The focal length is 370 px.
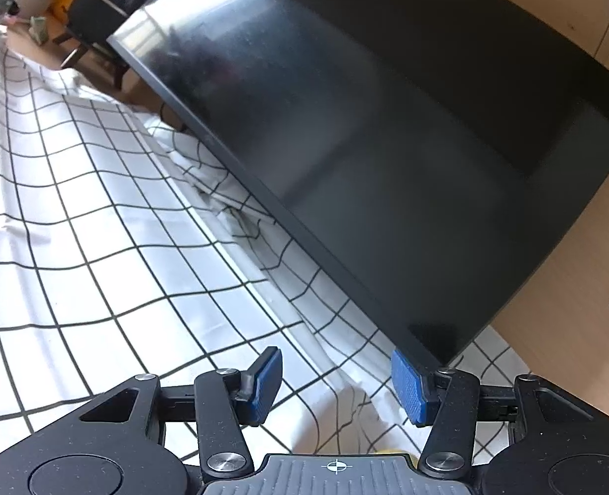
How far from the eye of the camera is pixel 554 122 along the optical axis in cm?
30.6

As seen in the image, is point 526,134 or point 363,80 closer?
point 526,134

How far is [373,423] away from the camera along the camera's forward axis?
33.2 cm

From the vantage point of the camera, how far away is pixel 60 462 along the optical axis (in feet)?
0.166

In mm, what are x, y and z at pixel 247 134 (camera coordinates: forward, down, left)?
(405, -129, 66)

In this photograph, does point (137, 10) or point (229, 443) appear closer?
point (229, 443)

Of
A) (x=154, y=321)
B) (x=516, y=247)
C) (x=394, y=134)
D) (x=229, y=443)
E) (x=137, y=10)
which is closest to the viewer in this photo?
(x=229, y=443)

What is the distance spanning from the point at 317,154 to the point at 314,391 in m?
0.235

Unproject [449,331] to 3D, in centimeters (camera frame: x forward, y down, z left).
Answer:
(30.4, 7.4, -12.7)

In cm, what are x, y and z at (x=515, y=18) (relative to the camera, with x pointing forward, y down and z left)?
(34.3, -29.5, -25.7)

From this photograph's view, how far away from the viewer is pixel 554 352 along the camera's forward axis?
0.382 meters

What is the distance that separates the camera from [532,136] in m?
0.310

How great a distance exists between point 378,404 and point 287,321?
0.489 ft

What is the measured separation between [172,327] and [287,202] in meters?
0.198

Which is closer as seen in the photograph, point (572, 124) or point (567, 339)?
point (572, 124)

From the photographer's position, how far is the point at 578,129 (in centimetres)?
29.7

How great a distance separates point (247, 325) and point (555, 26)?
1.958 ft

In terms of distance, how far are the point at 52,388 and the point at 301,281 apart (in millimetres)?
331

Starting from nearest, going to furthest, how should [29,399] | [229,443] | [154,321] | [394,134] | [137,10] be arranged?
[229,443] < [29,399] < [154,321] < [394,134] < [137,10]

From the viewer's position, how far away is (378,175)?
1.147ft

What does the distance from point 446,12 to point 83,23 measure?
2.126 feet

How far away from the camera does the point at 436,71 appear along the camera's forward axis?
0.352 meters

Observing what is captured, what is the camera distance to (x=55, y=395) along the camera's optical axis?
0.437 feet
